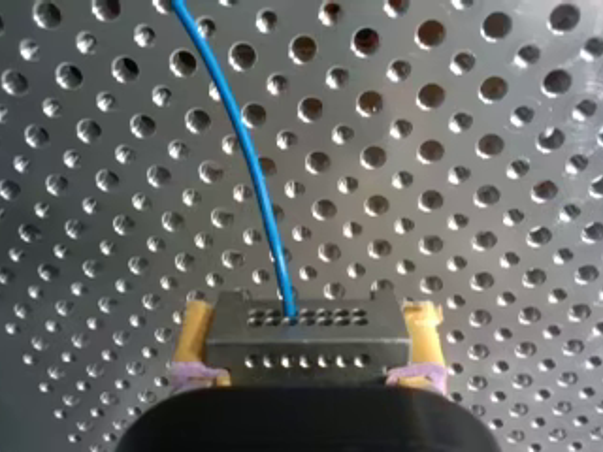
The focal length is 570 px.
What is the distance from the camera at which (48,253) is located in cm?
23.6

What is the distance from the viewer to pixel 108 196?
0.22 m

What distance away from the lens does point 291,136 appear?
205mm

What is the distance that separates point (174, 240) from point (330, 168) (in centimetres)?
7.1

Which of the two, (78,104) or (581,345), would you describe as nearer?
(78,104)

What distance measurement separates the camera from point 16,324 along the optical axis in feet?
0.85

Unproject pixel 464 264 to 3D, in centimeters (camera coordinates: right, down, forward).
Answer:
(6.6, 1.6, 22.9)

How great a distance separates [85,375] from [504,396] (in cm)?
20.2

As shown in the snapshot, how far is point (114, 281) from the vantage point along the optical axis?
0.795 ft

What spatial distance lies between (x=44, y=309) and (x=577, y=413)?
252mm

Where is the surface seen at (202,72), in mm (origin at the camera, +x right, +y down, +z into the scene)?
(-33, -51, 192)

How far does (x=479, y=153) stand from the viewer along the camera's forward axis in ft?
0.66

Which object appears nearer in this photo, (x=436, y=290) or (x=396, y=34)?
(x=396, y=34)

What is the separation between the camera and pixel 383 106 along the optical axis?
19.4 cm

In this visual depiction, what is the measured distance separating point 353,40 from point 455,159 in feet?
0.18

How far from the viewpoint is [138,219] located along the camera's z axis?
0.23m

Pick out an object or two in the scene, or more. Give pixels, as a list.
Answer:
- blue cable (249, 161)
- grey connector (306, 330)
